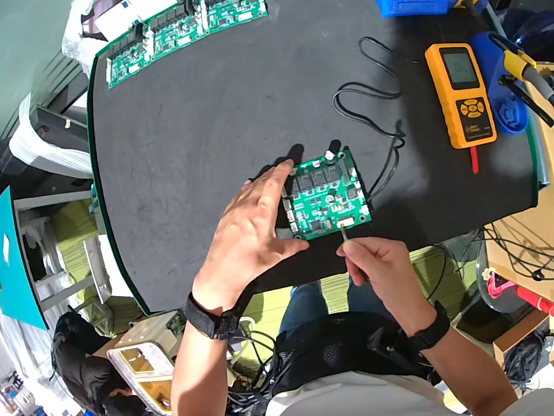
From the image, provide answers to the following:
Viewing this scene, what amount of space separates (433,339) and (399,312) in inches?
2.17

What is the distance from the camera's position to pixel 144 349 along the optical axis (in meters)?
0.74

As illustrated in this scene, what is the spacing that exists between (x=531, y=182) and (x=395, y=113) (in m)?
0.25

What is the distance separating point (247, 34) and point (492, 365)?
539 mm

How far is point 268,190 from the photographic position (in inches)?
10.48

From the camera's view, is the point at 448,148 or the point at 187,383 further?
the point at 448,148

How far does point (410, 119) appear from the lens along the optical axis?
29.3 cm

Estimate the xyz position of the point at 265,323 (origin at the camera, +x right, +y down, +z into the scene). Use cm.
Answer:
(-7.3, 57.1, 123.5)

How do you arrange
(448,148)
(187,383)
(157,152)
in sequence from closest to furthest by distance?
1. (187,383)
2. (448,148)
3. (157,152)

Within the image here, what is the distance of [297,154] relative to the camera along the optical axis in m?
0.32

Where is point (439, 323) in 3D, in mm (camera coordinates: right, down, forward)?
(177, 133, 235)

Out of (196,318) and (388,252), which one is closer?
(196,318)

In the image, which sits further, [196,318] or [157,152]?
[157,152]

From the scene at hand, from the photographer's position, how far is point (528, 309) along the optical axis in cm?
60.3

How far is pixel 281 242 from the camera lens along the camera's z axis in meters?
0.28

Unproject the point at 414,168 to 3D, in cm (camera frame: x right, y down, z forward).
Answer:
(17.2, -5.1, 30.1)

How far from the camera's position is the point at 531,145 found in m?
0.26

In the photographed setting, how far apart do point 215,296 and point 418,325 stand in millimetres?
214

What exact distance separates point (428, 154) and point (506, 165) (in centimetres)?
13.5

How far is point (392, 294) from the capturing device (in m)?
0.25

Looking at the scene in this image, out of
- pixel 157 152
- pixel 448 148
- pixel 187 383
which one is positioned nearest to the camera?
pixel 187 383

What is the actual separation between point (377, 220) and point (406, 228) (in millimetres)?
42

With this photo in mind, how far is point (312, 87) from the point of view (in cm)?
30.7
